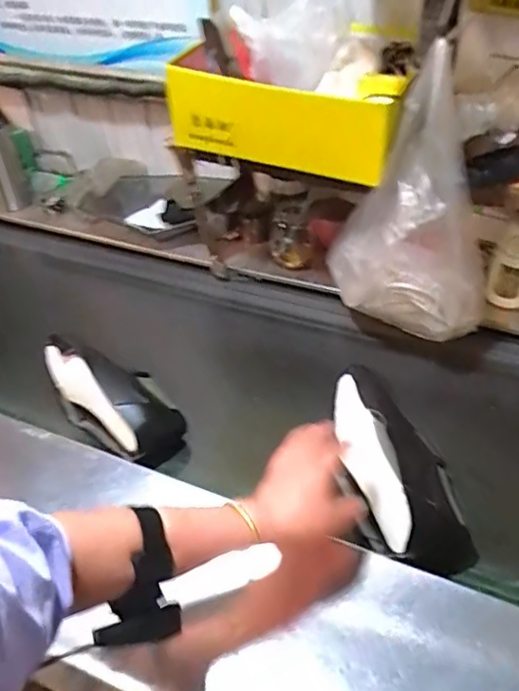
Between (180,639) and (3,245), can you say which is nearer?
(180,639)

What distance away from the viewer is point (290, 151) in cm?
92.5

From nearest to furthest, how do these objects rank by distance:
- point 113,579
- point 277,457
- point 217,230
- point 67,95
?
point 113,579 → point 277,457 → point 217,230 → point 67,95

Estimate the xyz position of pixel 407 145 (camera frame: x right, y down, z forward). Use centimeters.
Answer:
(19.9, -26.9, 74.7)

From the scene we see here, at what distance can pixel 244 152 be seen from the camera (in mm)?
904

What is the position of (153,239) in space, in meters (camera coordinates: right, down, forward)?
(-0.223, -0.223, 1.182)

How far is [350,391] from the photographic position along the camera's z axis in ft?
2.540

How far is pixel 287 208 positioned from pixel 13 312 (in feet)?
2.335

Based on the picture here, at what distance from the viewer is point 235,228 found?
121.4 centimetres

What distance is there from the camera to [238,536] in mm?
512

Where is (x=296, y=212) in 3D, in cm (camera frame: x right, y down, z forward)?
(7.3, -26.0, 109.4)

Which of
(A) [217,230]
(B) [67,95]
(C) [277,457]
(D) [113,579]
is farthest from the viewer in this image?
(B) [67,95]

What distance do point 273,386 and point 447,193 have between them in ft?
1.339

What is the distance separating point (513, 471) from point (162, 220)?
92.5cm

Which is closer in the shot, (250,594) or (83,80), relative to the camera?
(250,594)

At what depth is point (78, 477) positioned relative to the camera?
28.85 inches

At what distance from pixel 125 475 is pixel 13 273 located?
2.329 feet

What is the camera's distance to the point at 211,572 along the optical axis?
0.586m

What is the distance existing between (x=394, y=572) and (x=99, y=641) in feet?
0.996

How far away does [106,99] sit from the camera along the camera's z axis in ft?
4.250

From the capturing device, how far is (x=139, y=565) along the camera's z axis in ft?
1.516

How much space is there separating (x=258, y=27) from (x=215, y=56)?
0.246 feet

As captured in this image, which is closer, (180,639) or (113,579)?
(113,579)
